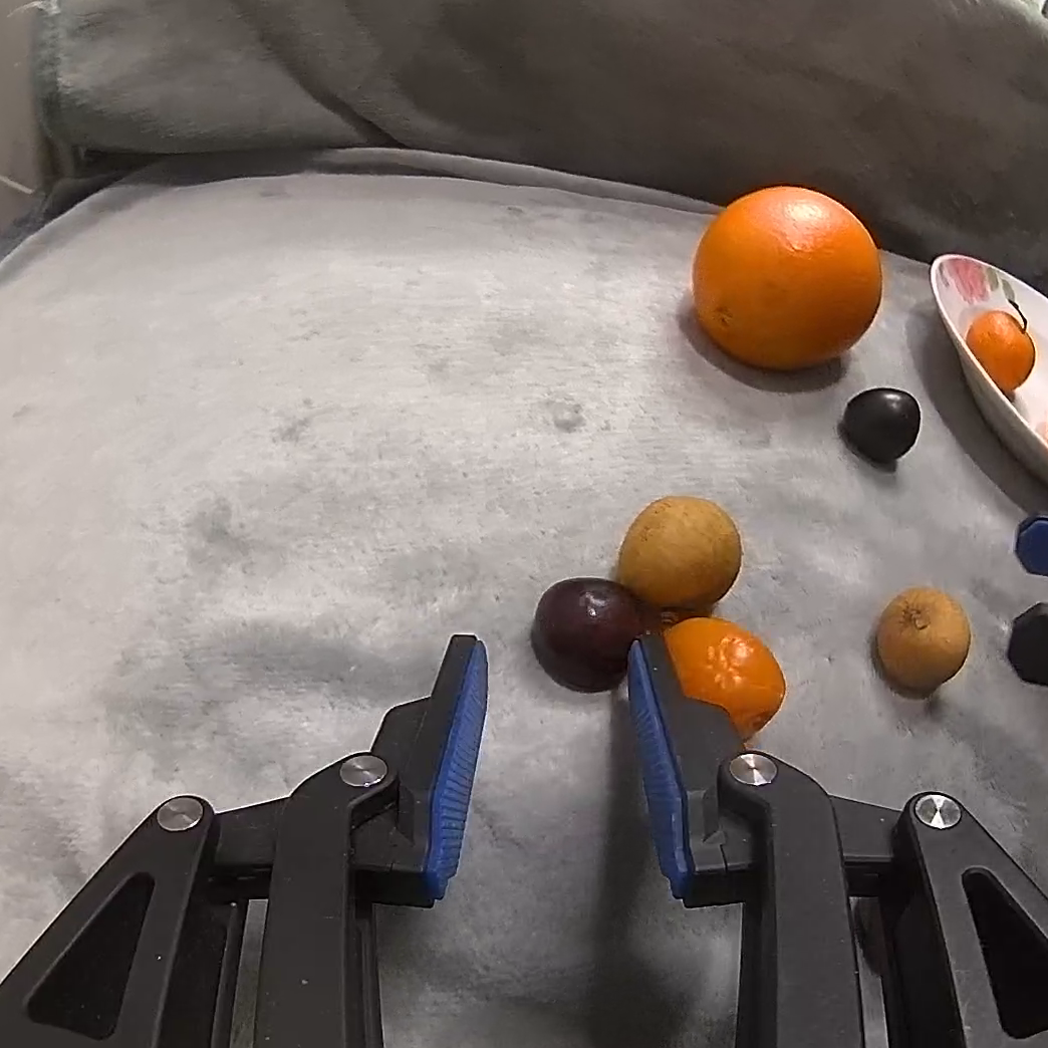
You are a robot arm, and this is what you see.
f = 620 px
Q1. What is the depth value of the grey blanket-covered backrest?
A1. 206 mm.

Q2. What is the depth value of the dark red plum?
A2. 123 mm.

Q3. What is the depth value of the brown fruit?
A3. 130 mm.

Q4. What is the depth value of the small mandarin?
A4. 116 mm.

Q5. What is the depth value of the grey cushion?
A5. 147 mm.

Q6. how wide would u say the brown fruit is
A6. Roughly 27 mm.

